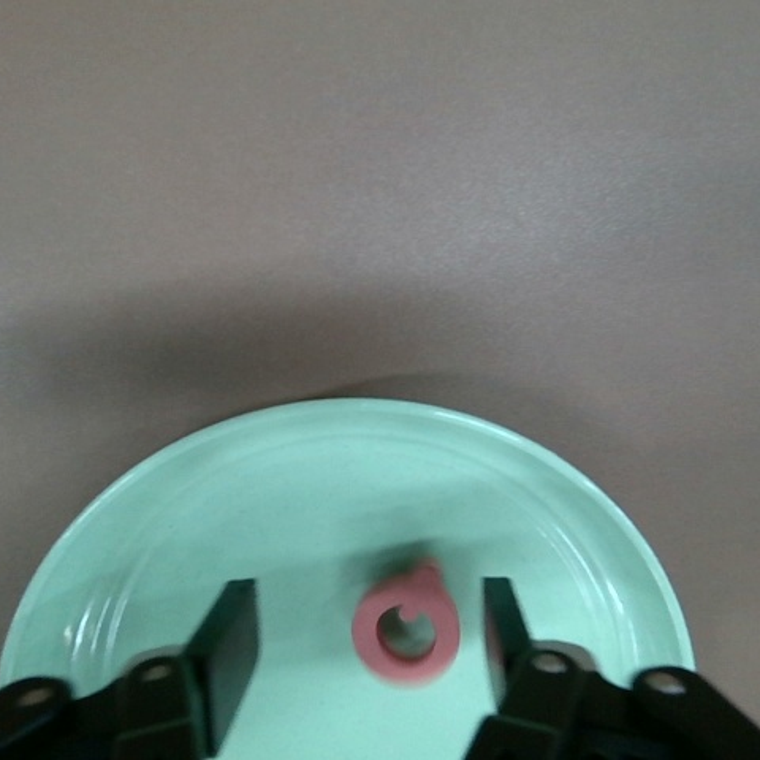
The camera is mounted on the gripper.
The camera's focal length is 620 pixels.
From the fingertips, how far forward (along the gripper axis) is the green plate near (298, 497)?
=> Around 0.7 inches forward.
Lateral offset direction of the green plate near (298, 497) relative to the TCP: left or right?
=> It's left for the green plate near (298, 497).
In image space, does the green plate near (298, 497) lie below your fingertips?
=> No.
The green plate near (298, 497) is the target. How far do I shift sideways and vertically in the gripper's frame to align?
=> The gripper should go 0.8 inches left and 1.0 inches up.
